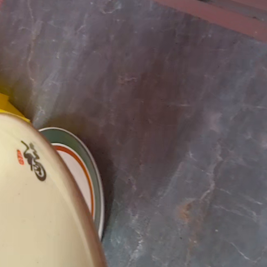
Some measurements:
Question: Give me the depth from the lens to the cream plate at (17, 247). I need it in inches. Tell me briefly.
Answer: 5.6 inches.

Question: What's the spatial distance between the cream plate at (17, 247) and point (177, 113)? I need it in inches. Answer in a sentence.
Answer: My estimate is 7.0 inches.

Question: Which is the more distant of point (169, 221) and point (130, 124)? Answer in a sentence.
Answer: That's point (130, 124).

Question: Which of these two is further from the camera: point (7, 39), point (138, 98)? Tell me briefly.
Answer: Point (7, 39).

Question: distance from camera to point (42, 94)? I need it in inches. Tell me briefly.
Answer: Roughly 14.6 inches.

